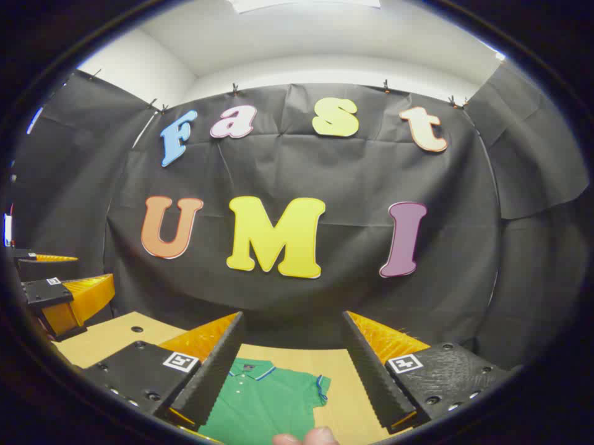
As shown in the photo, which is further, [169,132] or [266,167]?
[169,132]

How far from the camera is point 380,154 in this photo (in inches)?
26.39

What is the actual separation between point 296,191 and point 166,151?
706mm

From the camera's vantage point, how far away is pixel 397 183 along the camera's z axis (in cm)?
64.6

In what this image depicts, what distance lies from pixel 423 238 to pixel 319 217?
0.39 m

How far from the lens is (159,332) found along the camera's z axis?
50.5 cm

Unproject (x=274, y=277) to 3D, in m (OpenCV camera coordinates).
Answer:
(-0.077, 0.213, 0.654)

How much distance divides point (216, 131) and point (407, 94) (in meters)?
0.97

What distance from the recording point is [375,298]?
2.064 ft

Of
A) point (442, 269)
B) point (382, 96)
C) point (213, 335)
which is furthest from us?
point (382, 96)

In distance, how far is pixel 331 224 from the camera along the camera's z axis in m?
0.66

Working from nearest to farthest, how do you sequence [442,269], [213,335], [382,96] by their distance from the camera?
1. [213,335]
2. [442,269]
3. [382,96]

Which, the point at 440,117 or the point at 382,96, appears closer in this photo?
the point at 440,117

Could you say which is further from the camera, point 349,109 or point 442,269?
point 349,109

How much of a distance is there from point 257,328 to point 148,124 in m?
1.43

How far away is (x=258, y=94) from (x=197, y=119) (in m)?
0.34

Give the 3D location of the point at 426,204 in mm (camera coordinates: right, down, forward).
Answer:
(478, -77, 615)

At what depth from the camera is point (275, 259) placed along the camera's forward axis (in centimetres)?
65.9

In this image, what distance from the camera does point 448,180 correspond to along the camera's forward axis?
23.77 inches

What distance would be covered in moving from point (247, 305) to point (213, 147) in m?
0.74

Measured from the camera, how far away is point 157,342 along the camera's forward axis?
431 mm

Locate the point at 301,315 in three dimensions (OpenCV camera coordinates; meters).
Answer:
(0.018, 0.379, 0.640)
